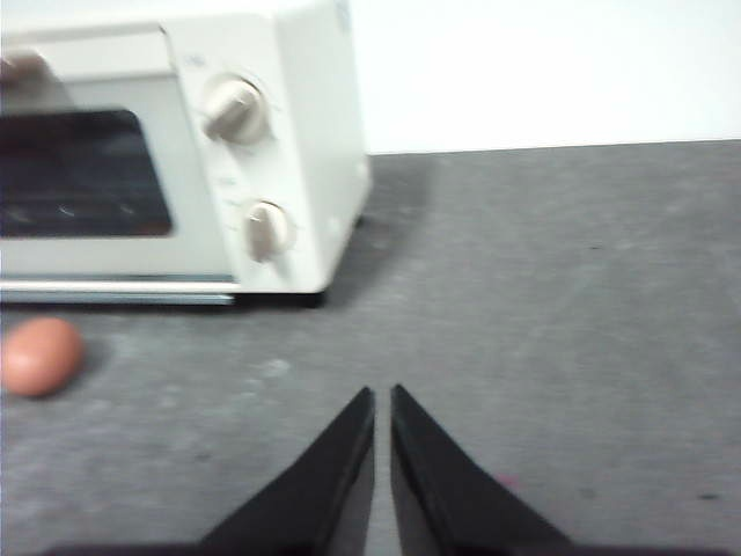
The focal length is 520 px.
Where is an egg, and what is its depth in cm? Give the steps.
Pixel: (41, 358)
Endpoints: (43, 316), (43, 396)
Apparent span = 396 - 316 = 80 px
True span ≈ 5.4 cm
Depth = focal length × true span / apparent span = 520 × 5.4 / 80 = 35.1 cm
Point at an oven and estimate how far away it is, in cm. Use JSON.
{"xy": [186, 152], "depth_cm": 32.6}
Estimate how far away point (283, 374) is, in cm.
33.5
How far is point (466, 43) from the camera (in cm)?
63.7
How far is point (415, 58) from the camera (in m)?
0.653
